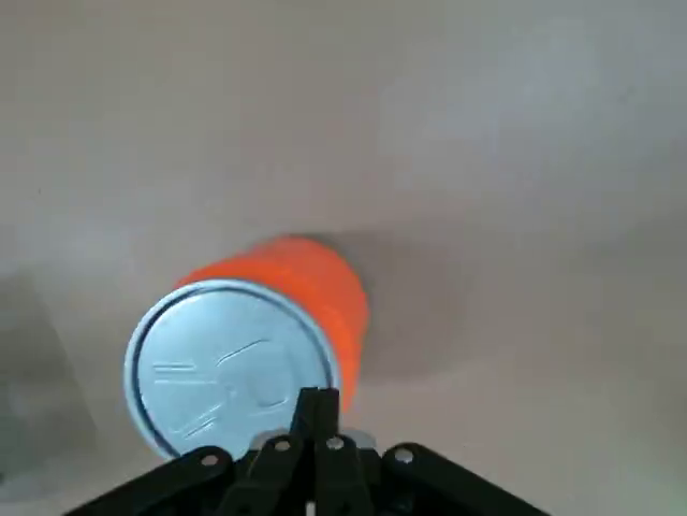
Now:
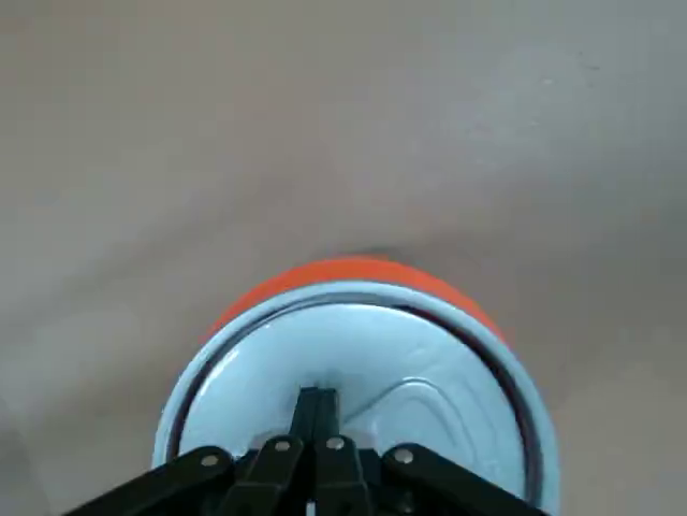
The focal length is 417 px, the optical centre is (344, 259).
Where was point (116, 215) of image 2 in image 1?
[131, 183]
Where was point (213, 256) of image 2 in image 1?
[199, 224]
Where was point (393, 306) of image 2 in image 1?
[260, 297]
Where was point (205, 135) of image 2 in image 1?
[200, 130]
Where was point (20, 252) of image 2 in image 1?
[61, 202]
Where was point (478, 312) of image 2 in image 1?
[314, 305]
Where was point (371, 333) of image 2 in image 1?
[246, 310]
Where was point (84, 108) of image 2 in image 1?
[111, 97]
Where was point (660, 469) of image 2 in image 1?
[508, 424]
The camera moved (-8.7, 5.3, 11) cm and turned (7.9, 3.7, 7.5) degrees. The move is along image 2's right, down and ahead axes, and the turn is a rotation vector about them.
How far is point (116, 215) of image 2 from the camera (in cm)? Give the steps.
Match in image 1: (131, 183)
Lens distortion: small
Without the rotation = (131, 183) rotated by (-7.9, -3.7, -7.5) degrees = (94, 270)
Disparity in y = 270 - 215 = 55 px
Pixels from centre = 270 - 259 = 11 px
Depth = (focal length * move down - pixels from centre * move ahead) / disparity = (417 * 5.3 - 11 * 11) / 55 = (2210.1 - 121) / 55 = 2089.1 / 55 = 38.0 cm
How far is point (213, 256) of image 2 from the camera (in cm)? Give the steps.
Match in image 1: (199, 224)
Lens distortion: small
Without the rotation = (199, 224) rotated by (-7.9, -3.7, -7.5) degrees = (168, 303)
Disparity in y = 303 - 256 = 47 px
Pixels from centre = 303 - 259 = 44 px
Depth = (focal length * move down - pixels from centre * move ahead) / disparity = (417 * 5.3 - 44 * 11) / 47 = (2210.1 - 484) / 47 = 1726.1 / 47 = 36.7 cm
